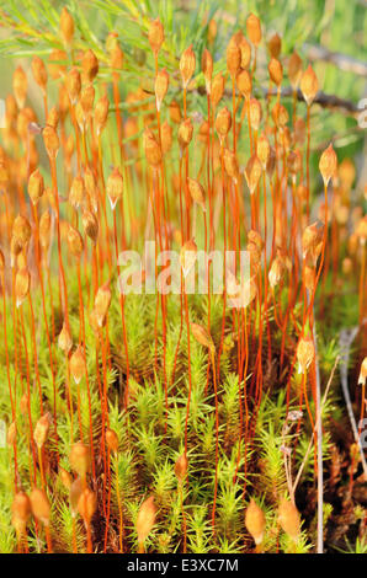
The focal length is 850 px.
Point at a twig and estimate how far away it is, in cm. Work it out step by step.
Location: (314, 428)
Opposite edges: (293, 493), (338, 357)
Size in pixels = sqrt((338 - 293)**2 + (493 - 357)**2) = 143 px
Real size ~ 2.4 cm
Depth = focal length * real size / size in pixels = 850 * 2.4 / 143 = 14.3 cm
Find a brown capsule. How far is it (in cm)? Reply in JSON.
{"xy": [255, 522], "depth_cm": 12.3}
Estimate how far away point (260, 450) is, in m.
0.15
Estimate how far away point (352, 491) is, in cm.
15.6
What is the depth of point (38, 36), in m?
0.16
